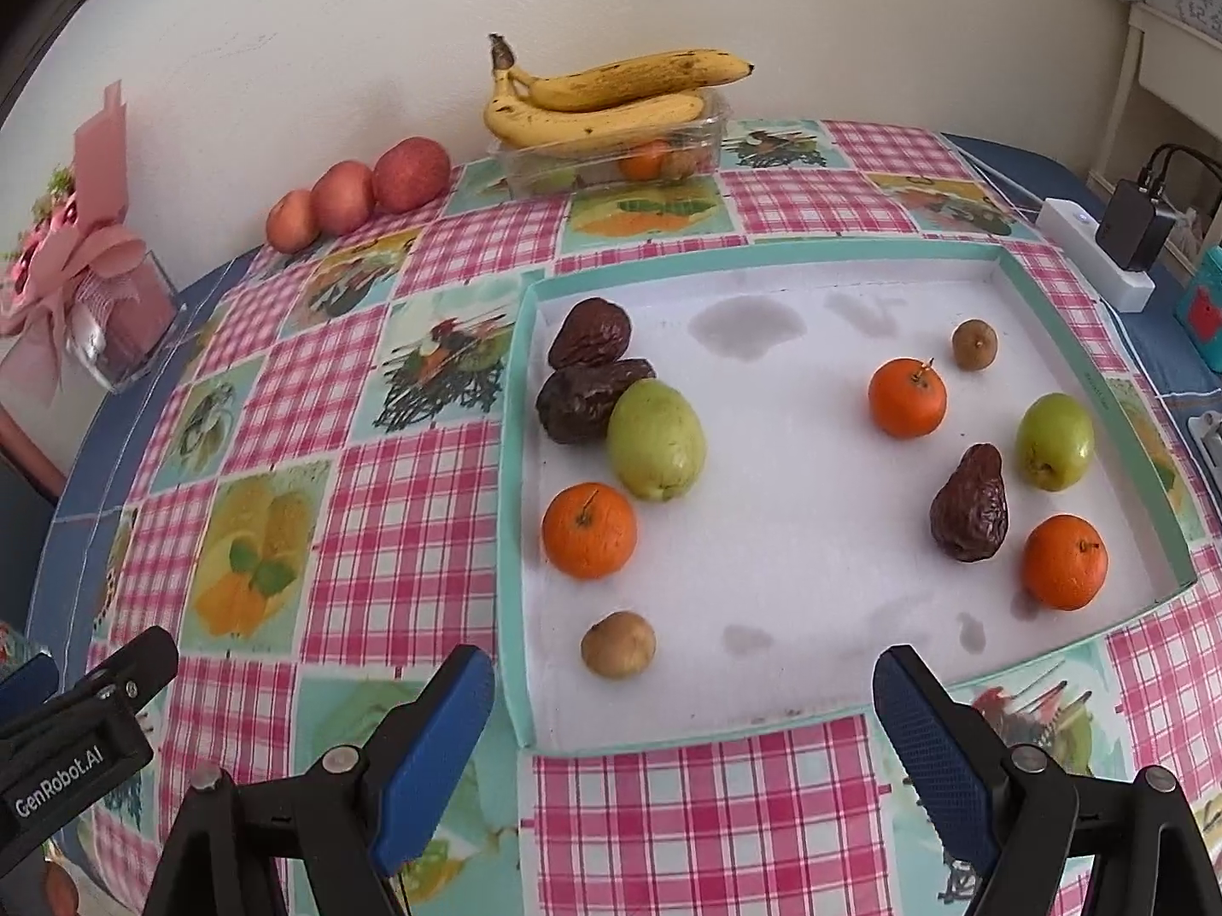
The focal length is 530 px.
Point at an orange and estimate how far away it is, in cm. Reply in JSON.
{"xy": [589, 521], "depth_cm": 18.0}
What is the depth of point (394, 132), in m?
0.376
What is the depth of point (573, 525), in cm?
18.0
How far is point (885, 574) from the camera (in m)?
0.191
